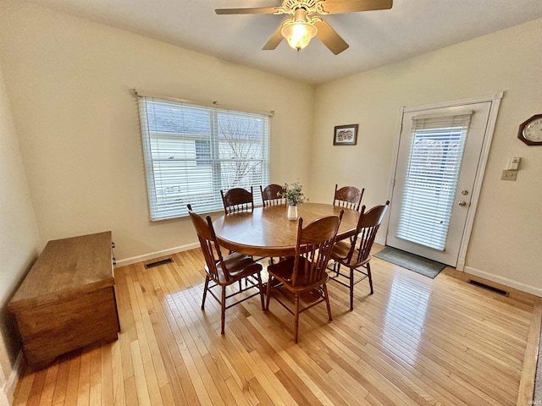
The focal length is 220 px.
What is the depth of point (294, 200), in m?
2.17
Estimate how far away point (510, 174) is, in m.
2.30
